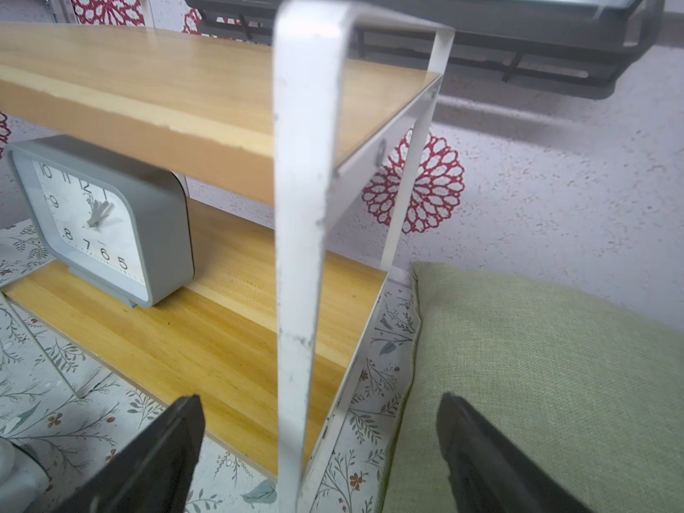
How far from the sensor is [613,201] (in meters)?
0.42

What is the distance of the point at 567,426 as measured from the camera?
24.6cm

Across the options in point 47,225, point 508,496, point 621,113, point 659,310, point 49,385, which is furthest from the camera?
point 659,310

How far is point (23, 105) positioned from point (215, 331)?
0.18 m

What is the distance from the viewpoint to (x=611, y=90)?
277 millimetres

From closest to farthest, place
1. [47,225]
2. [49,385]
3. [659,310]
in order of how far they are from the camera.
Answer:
[47,225]
[49,385]
[659,310]

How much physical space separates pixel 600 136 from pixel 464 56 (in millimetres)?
225

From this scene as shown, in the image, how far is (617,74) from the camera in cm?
27.1

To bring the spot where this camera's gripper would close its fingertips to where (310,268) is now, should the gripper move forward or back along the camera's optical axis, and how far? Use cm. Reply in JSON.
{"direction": "back", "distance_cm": 3.1}

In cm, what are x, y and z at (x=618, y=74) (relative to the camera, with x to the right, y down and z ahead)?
(24.3, -15.0, 27.1)

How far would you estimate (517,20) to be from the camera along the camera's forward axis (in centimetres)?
30.8

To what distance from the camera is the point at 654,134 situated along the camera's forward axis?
0.37 meters

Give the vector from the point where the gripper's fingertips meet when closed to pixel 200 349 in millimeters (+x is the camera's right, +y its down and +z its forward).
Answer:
(-102, 17, 116)

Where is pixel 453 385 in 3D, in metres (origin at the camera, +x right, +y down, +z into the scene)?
(0.108, 0.117, 0.292)

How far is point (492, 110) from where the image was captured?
408 millimetres

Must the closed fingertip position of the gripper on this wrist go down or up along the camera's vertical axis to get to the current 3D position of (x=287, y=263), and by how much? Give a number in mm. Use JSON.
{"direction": "up", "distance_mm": 48}

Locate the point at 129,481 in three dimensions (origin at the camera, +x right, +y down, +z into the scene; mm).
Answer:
(-48, 47, 62)

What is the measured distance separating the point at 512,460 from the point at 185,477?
9.2 cm

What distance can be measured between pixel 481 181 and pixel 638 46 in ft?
0.72

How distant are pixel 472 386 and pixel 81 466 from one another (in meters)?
0.40

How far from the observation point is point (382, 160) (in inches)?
3.63

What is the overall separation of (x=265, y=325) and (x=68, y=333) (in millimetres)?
149

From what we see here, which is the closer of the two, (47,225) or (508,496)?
(508,496)

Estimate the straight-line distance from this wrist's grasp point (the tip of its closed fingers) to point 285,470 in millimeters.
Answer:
64

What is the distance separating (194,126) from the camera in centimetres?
6.5

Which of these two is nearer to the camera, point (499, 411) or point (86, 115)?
point (86, 115)

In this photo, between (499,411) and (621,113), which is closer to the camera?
(499,411)
